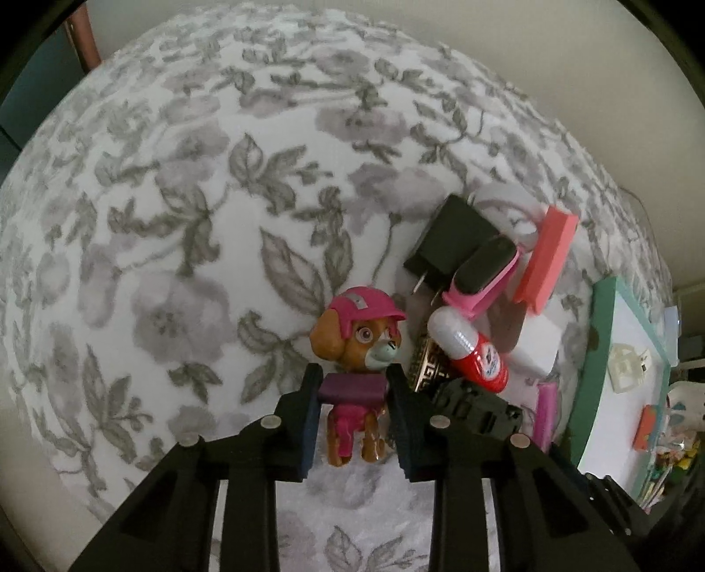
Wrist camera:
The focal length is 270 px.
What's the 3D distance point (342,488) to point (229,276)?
approximately 14.3 cm
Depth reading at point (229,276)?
approximately 14.7 cm
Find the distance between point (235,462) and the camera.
approximately 6.0 cm
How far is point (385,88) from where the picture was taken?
approximately 20.0 cm
